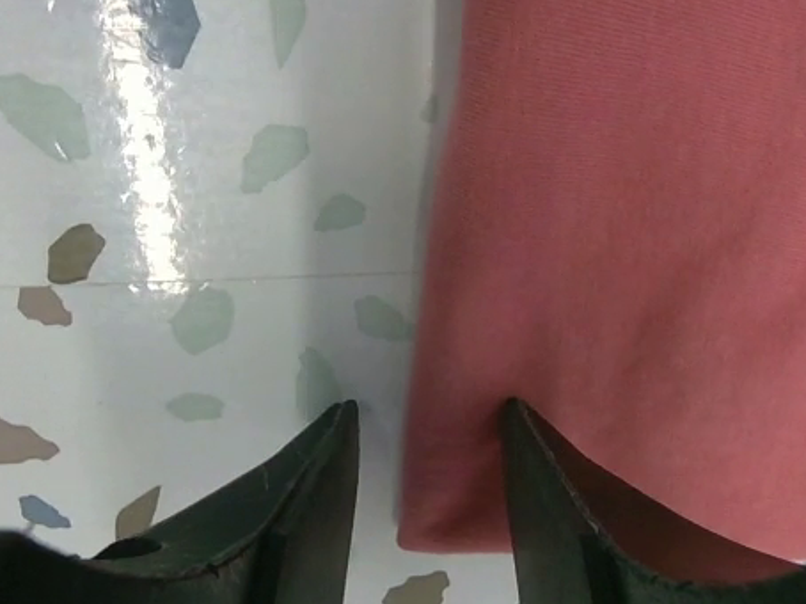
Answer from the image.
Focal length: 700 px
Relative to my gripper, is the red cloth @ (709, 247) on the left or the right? right
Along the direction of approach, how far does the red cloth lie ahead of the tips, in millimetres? 22 mm
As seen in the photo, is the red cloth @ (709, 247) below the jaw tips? no
